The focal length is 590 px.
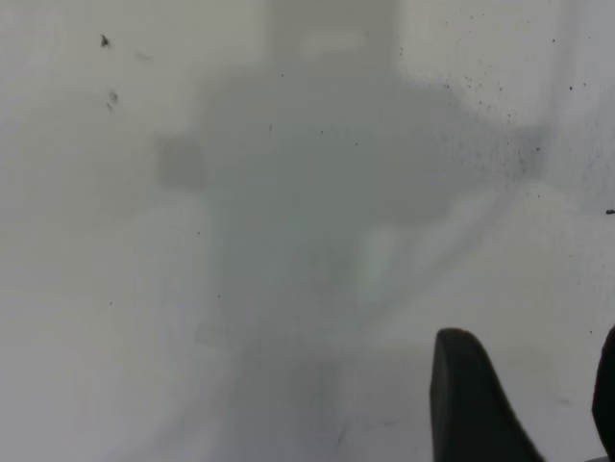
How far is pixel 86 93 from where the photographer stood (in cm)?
23.6

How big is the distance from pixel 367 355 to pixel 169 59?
16.0 centimetres

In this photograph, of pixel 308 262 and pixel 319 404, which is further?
pixel 319 404

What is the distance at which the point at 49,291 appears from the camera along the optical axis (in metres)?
0.272

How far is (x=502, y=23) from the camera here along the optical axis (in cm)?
22.4

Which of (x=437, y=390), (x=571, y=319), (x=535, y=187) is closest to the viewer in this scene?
(x=437, y=390)

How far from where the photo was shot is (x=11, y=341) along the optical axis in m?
0.283

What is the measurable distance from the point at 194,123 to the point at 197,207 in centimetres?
3.6

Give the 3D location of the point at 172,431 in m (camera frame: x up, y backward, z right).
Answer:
(-0.099, -0.304, -0.073)

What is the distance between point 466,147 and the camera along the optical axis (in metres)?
0.243

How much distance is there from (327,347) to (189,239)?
3.29 inches

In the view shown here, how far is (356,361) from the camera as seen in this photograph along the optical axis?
0.285 meters

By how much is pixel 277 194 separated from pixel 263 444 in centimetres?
13.7

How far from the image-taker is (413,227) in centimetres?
25.7

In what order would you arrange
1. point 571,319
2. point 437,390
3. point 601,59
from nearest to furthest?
point 437,390, point 601,59, point 571,319

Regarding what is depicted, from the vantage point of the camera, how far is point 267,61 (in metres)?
0.230

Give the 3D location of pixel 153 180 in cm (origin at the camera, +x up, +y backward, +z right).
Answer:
(2.4, -25.0, -6.8)

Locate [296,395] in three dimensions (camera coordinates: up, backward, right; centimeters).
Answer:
(-7.8, -29.4, -0.9)

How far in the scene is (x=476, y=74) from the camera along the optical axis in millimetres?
231

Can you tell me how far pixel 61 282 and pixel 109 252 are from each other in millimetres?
28

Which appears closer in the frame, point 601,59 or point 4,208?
point 601,59

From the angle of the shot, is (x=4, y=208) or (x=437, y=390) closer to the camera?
(x=437, y=390)

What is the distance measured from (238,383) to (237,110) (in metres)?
0.135
